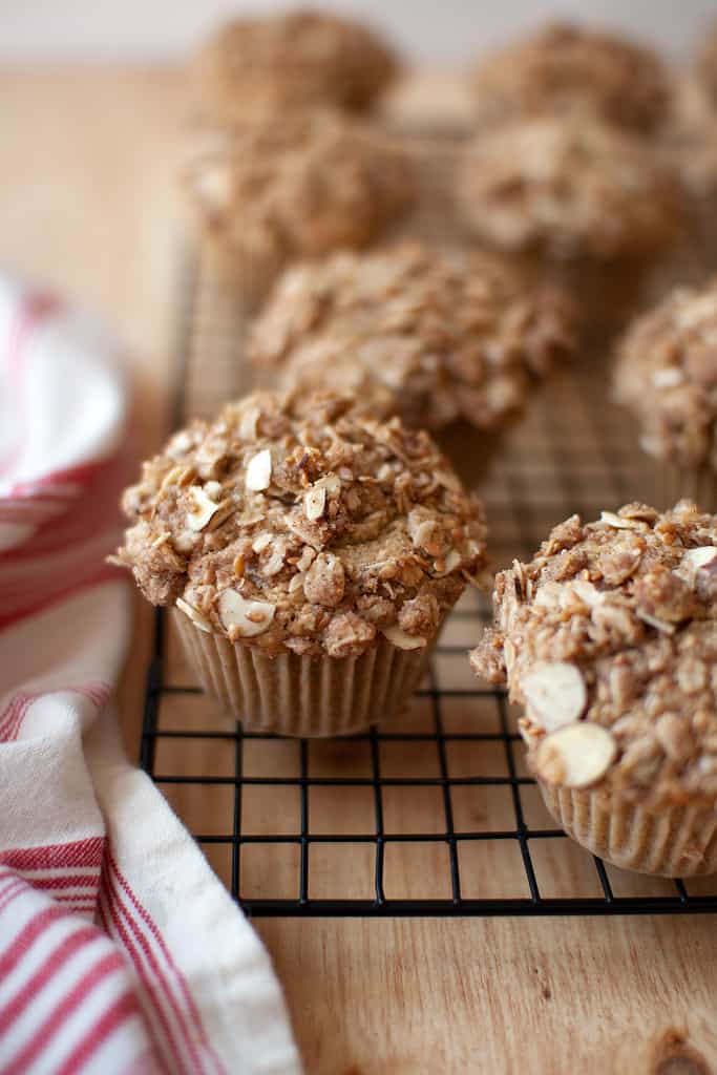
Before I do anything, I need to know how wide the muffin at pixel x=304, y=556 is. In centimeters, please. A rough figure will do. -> 7 cm.
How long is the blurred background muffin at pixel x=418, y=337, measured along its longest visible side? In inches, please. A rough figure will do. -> 3 in.
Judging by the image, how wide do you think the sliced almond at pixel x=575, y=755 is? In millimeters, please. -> 12 mm.
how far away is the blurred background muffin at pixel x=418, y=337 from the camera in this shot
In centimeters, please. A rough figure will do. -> 42 cm.
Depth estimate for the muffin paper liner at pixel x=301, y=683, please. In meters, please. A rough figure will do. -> 0.36 m.
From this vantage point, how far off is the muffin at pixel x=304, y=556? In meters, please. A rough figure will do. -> 0.35 m.
